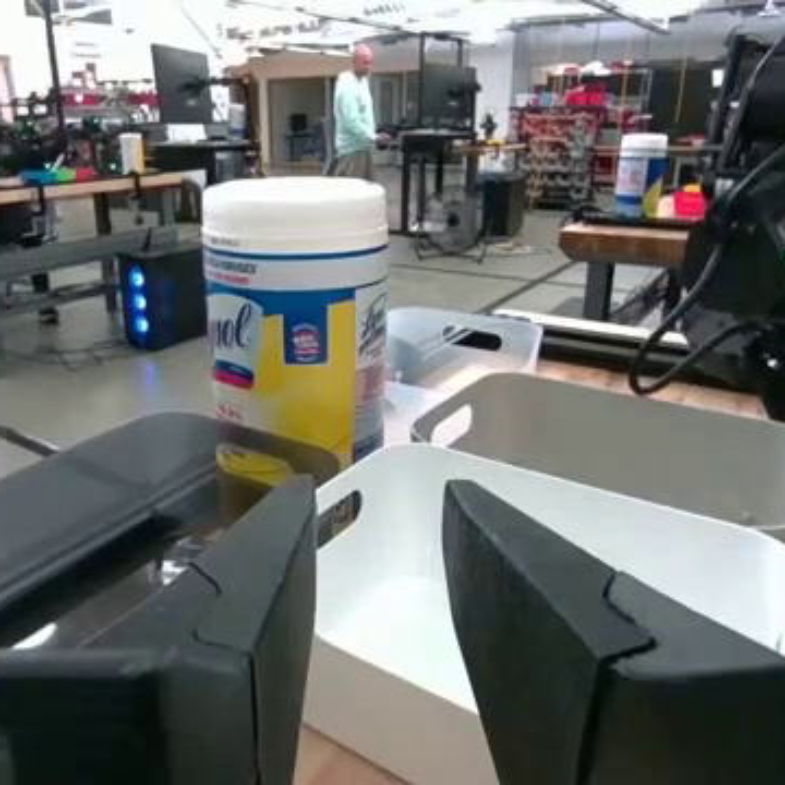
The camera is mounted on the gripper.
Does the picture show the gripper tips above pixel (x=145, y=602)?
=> Yes.
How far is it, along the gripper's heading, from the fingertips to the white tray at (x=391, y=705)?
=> 112 millimetres.
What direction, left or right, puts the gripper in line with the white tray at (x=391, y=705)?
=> Right.
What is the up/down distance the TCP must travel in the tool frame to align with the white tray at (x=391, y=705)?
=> Down 142 millimetres.
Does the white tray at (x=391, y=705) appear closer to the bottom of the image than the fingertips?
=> Yes.
